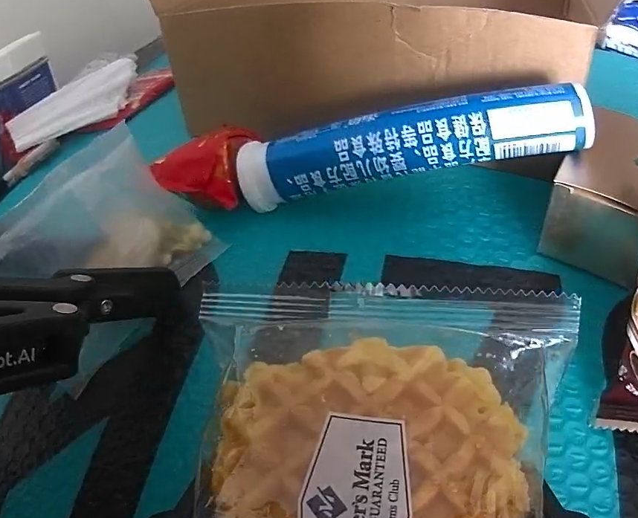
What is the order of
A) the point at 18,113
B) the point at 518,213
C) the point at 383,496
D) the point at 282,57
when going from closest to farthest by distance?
the point at 383,496 < the point at 518,213 < the point at 282,57 < the point at 18,113

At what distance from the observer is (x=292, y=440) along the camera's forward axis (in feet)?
0.314

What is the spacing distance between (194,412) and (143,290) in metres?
0.046

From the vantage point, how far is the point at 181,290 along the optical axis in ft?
0.562

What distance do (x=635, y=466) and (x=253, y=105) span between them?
252 mm

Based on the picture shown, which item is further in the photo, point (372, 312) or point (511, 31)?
point (511, 31)

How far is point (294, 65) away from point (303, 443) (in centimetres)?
19.3

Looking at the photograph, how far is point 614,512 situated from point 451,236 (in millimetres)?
124

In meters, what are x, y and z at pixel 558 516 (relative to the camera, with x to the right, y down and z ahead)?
(0.050, 0.053, 0.076)

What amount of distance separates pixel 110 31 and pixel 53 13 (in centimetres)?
11.6

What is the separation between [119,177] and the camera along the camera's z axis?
17.0 centimetres

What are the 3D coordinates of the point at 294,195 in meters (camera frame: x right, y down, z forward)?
(-0.011, -0.027, 0.195)

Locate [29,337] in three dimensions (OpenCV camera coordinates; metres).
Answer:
(-0.067, 0.014, 0.089)

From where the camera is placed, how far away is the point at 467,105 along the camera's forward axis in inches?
6.35

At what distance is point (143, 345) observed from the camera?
163mm

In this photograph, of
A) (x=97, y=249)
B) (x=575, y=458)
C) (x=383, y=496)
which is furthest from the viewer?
(x=97, y=249)

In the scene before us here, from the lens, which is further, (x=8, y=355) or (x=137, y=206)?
(x=137, y=206)

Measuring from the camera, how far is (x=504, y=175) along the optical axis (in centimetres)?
21.8

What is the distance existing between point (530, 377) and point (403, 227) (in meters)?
0.102

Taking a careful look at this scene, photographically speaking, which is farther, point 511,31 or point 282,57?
point 282,57

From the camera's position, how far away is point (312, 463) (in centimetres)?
9.0

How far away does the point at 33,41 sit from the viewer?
0.357 m

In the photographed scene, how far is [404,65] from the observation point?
0.202 metres
